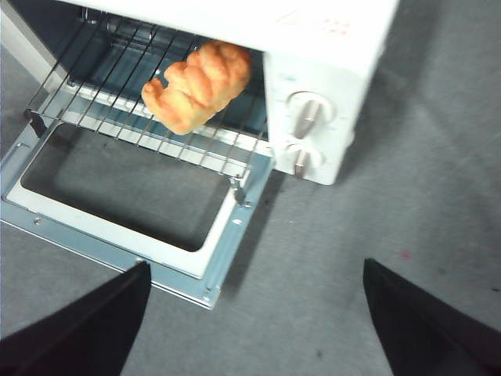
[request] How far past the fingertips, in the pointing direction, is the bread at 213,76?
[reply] 23.4 cm
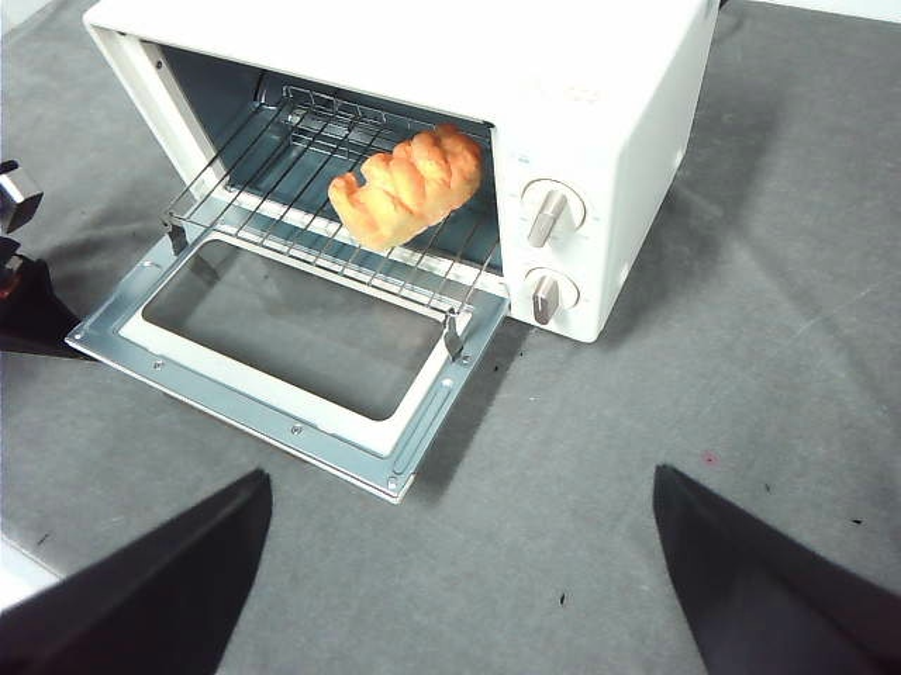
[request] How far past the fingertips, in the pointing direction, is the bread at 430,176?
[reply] 32.9 cm
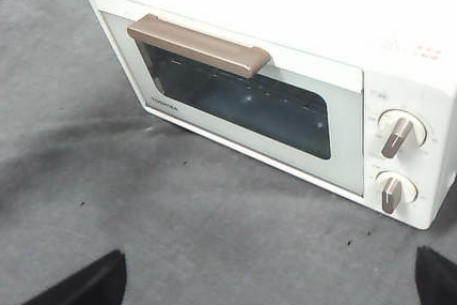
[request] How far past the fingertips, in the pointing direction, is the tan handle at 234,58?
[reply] 27.4 cm
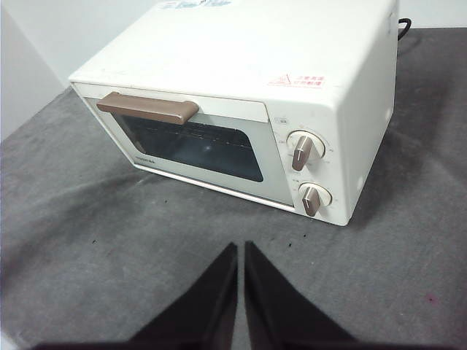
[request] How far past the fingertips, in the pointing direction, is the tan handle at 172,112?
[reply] 22.7 cm
